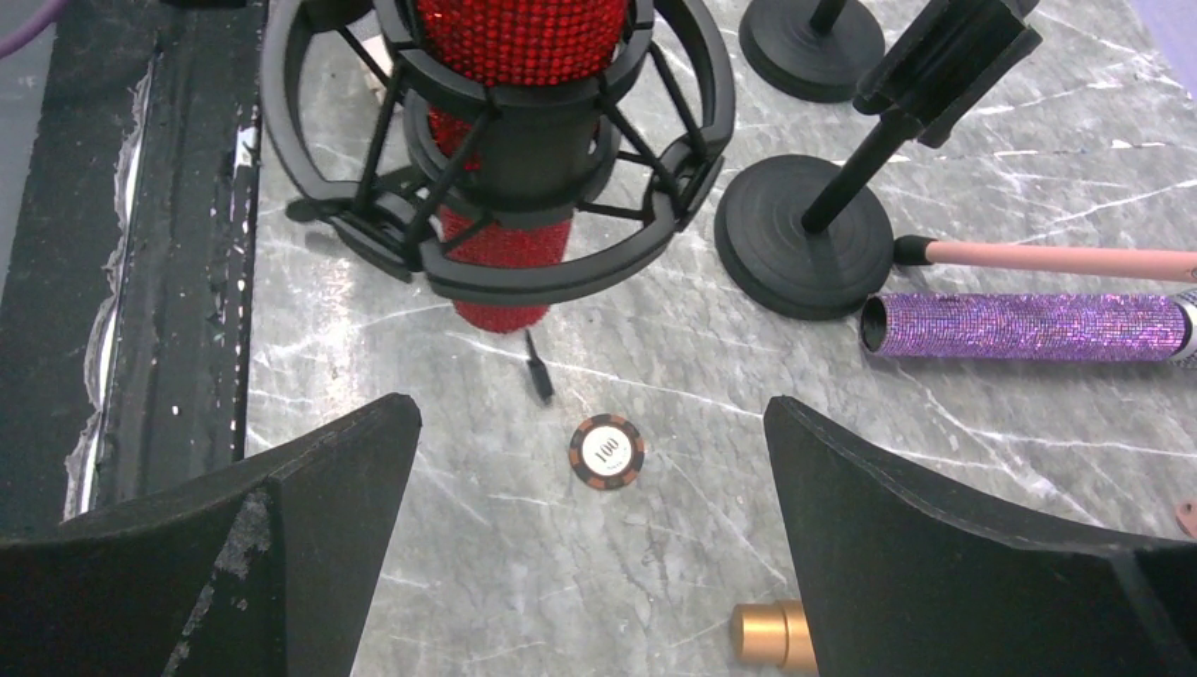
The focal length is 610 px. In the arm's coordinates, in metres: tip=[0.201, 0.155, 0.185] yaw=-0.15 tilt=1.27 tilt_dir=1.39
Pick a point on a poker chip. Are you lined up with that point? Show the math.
Poker chip: at (609, 443)
Spot straight below the gripper: (557, 506)
Offset right in the picture: about 0.026 m
Offset up in the picture: about 0.033 m
Picture right, in the arm's axes = (cos(yaw), sin(yaw)) = (cos(-0.15), sin(-0.15)) = (0.989, -0.149)
Picture up, in the arm's axes = (-sin(yaw), cos(yaw)) = (0.149, 0.989)
Move = offset right * picture right + offset up * picture up = 0.026 * (0.989, -0.149) + 0.033 * (0.149, 0.989) = (0.031, 0.029) m
Goal = tip + move = (0.201, 0.155) + (0.031, 0.029) = (0.232, 0.184) m
Length of the move = sqrt(0.031^2 + 0.029^2) = 0.042 m
Lined up (within 0.02 m)? 0.042 >= 0.02, so no
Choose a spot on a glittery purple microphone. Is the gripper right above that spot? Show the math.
Glittery purple microphone: at (1070, 327)
Spot straight below the gripper: (557, 506)
Offset right in the picture: about 0.291 m
Offset up in the picture: about 0.101 m
Picture right, in the arm's axes = (cos(yaw), sin(yaw)) = (cos(-0.15), sin(-0.15)) = (0.989, -0.149)
Picture up, in the arm's axes = (-sin(yaw), cos(yaw)) = (0.149, 0.989)
Move = offset right * picture right + offset up * picture up = 0.291 * (0.989, -0.149) + 0.101 * (0.149, 0.989) = (0.303, 0.057) m
Goal = tip + move = (0.201, 0.155) + (0.303, 0.057) = (0.504, 0.212) m
Length of the move = sqrt(0.303^2 + 0.057^2) = 0.308 m
Lined up (within 0.02 m)? 0.308 >= 0.02, so no
